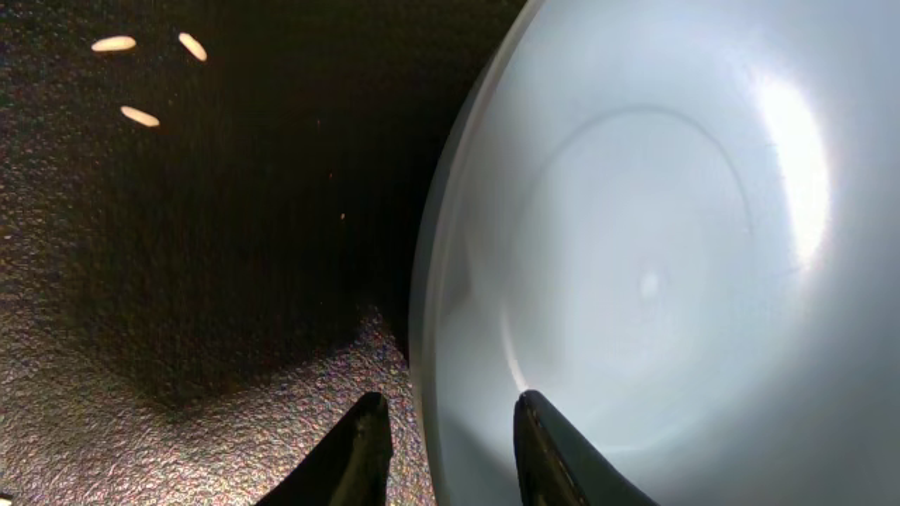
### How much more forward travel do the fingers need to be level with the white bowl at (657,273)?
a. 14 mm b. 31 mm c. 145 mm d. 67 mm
d. 67 mm

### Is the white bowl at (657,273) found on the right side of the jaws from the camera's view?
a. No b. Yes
b. Yes

